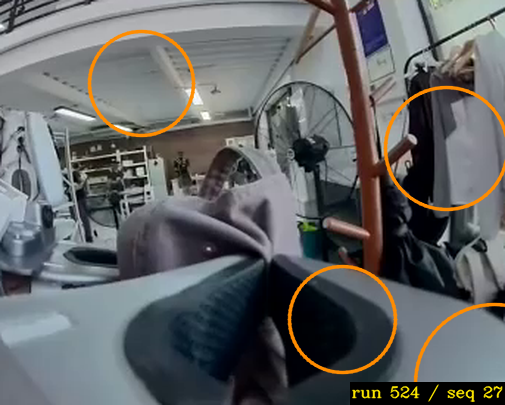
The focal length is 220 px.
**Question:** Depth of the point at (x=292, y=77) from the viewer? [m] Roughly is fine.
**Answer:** About 3.0 metres

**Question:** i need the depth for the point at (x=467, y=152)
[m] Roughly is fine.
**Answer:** About 0.7 metres

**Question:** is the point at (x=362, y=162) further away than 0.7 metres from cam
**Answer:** No

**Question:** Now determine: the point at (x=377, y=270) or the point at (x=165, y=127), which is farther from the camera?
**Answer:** The point at (x=165, y=127)

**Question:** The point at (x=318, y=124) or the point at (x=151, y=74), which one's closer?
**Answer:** The point at (x=318, y=124)

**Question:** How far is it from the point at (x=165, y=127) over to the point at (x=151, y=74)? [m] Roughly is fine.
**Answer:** About 1.4 metres

